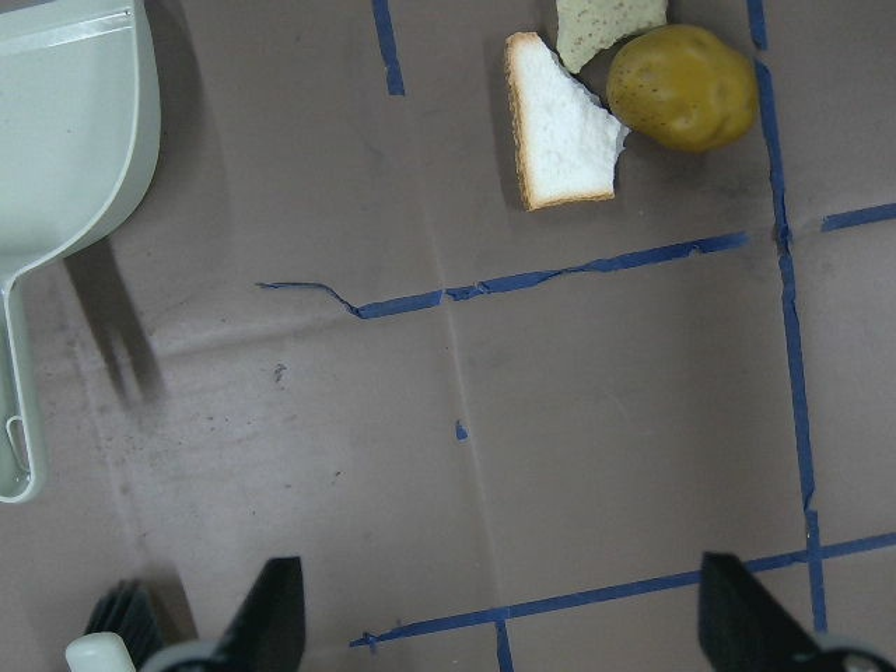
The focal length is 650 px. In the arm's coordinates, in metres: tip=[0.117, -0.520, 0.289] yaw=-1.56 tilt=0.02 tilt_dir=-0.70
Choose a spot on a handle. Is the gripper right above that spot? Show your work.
Handle: at (23, 451)
Where the gripper would land: (462, 380)
Gap right in the picture ≈ -0.260 m
Gap up in the picture ≈ -0.023 m
Picture right, in the arm's axes = (cos(yaw), sin(yaw)) = (cos(-1.56), sin(-1.56)) = (0.011, -1.000)
Picture up, in the arm's axes = (-sin(yaw), cos(yaw)) = (1.000, 0.011)
Move = gap right × picture right + gap up × picture up = -0.260 × (0.011, -1.000) + (-0.023) × (1.000, 0.011) = (-0.026, 0.260) m
New position = tip + move = (0.117, -0.520) + (-0.026, 0.260) = (0.091, -0.260) m
Distance to move = √((-0.026)² + 0.260²) = 0.261 m
Lined up (within 0.02 m)? 0.261 ≥ 0.02, so no
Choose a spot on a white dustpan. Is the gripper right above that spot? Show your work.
White dustpan: at (79, 84)
Where the gripper would land: (462, 380)
Gap right in the picture ≈ -0.244 m
Gap up in the picture ≈ 0.202 m
Picture right, in the arm's axes = (cos(yaw), sin(yaw)) = (cos(-1.56), sin(-1.56)) = (0.011, -1.000)
Picture up, in the arm's axes = (-sin(yaw), cos(yaw)) = (1.000, 0.011)
Move = gap right × picture right + gap up × picture up = -0.244 × (0.011, -1.000) + 0.202 × (1.000, 0.011) = (0.199, 0.246) m
New position = tip + move = (0.117, -0.520) + (0.199, 0.246) = (0.316, -0.274) m
Distance to move = √(0.199² + 0.246²) = 0.316 m
Lined up (within 0.02 m)? 0.316 ≥ 0.02, so no
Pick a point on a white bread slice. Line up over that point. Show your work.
White bread slice: at (567, 139)
Where the gripper would land: (462, 380)
Gap right in the picture ≈ 0.069 m
Gap up in the picture ≈ 0.157 m
Picture right, in the arm's axes = (cos(yaw), sin(yaw)) = (cos(-1.56), sin(-1.56)) = (0.011, -1.000)
Picture up, in the arm's axes = (-sin(yaw), cos(yaw)) = (1.000, 0.011)
Move = gap right × picture right + gap up × picture up = 0.069 × (0.011, -1.000) + 0.157 × (1.000, 0.011) = (0.158, -0.067) m
New position = tip + move = (0.117, -0.520) + (0.158, -0.067) = (0.275, -0.587) m
Distance to move = √(0.158² + (-0.067)²) = 0.172 m
Lined up already (within 0.02 m)? 0.172 ≥ 0.02, so no
